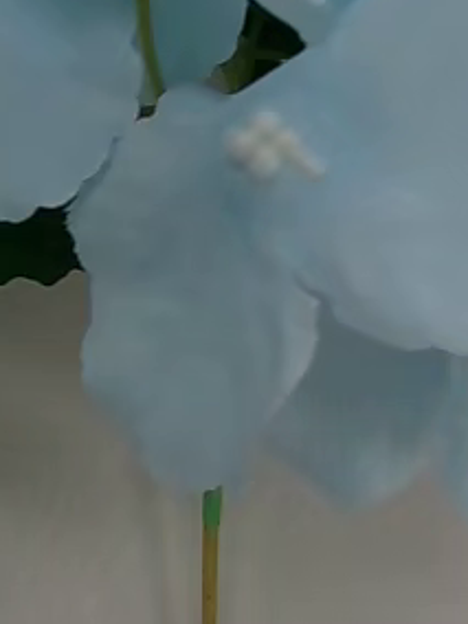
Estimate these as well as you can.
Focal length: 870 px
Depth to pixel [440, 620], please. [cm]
19.2cm.
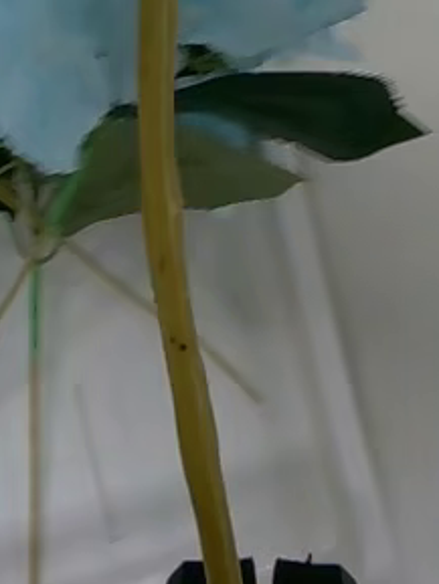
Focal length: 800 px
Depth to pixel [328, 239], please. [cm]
40.2cm.
